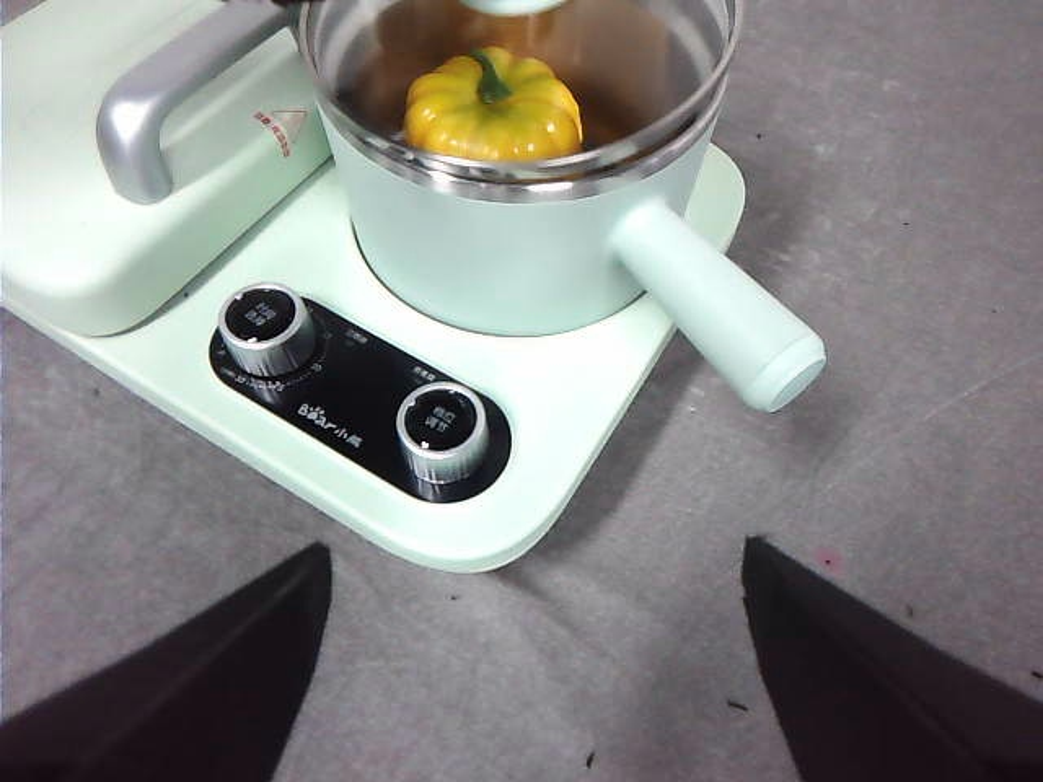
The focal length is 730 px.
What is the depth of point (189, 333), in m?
0.31
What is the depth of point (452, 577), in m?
0.32
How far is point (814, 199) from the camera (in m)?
0.44
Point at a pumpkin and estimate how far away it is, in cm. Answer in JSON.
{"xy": [492, 106], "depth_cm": 31.2}
